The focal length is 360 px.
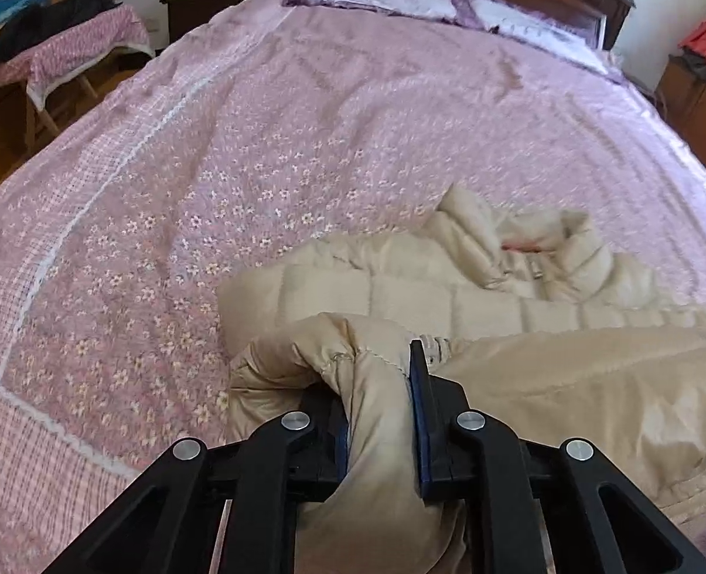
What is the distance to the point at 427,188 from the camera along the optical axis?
0.36m

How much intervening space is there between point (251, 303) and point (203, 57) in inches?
26.90

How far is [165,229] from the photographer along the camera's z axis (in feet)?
0.94

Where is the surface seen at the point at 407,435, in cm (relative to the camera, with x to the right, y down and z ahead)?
(1.3, 3.7, 8.3)

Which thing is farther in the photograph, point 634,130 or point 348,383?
point 634,130

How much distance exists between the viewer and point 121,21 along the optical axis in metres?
0.92

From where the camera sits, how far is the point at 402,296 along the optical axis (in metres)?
0.21

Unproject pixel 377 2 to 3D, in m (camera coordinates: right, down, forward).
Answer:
(0.068, -1.040, 1.005)

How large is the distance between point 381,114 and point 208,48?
0.53 meters

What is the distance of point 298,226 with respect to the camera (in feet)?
1.00

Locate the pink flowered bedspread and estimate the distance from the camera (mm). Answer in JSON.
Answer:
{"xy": [246, 139], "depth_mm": 386}

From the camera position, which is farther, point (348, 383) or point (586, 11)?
point (586, 11)

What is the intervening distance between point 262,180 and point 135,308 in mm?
179

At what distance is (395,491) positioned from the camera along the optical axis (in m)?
0.07

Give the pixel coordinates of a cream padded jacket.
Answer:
[504,297]

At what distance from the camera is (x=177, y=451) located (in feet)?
0.22

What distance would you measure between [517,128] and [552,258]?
1.079ft

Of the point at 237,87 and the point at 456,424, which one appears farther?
the point at 237,87

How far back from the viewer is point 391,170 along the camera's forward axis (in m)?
0.37
